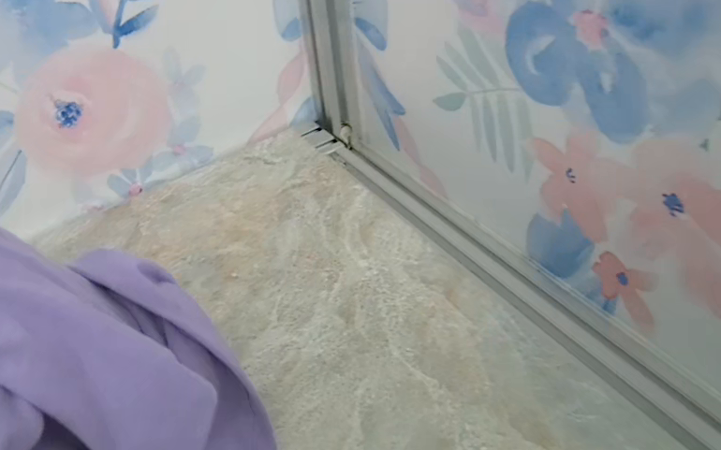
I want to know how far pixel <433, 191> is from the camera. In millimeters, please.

605 millimeters

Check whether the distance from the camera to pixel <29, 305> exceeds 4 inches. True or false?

true

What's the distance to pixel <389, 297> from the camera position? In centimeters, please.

43.6 centimeters

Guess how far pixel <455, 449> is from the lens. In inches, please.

13.8 inches

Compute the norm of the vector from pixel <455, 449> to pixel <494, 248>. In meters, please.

0.213 meters

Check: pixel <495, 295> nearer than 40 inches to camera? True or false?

true

